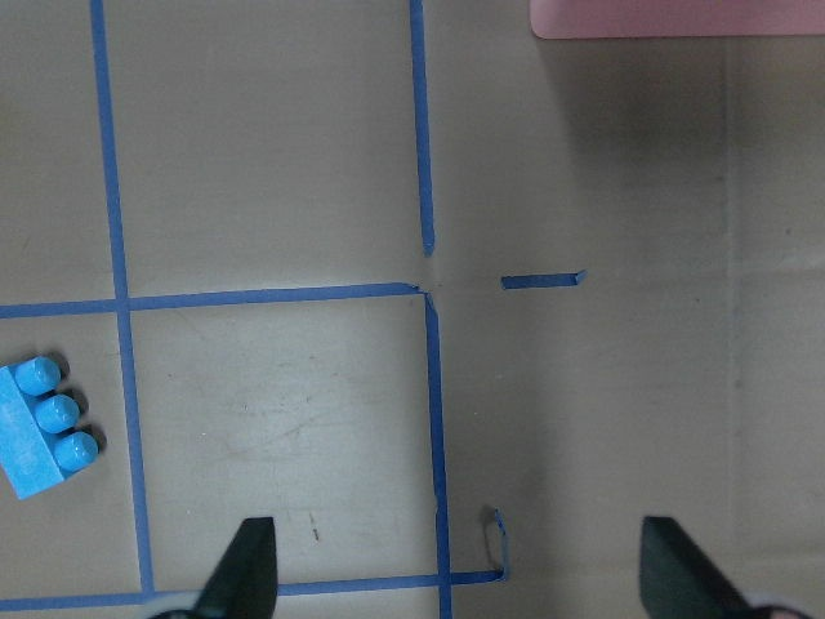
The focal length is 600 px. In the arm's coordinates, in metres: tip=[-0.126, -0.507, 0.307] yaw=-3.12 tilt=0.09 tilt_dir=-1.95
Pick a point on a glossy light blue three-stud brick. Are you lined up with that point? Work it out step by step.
Glossy light blue three-stud brick: at (41, 451)
Spot straight below the gripper: (421, 371)
Gap right in the image: about -0.285 m
Gap up in the image: about -0.050 m
Image right, in the arm's axes = (cos(yaw), sin(yaw)) = (cos(-3.12), sin(-3.12)) = (-1.000, -0.022)
Image up, in the arm's axes = (-sin(yaw), cos(yaw)) = (0.022, -1.000)
Move = gap right * image right + gap up * image up = -0.285 * (-1.000, -0.022) + (-0.050) * (0.022, -1.000) = (0.284, 0.056) m
New position = tip + move = (-0.126, -0.507) + (0.284, 0.056) = (0.158, -0.451) m
Length of the move = sqrt(0.284^2 + 0.056^2) = 0.289 m
Lined up (within 0.02 m)? 0.289 >= 0.02, so no
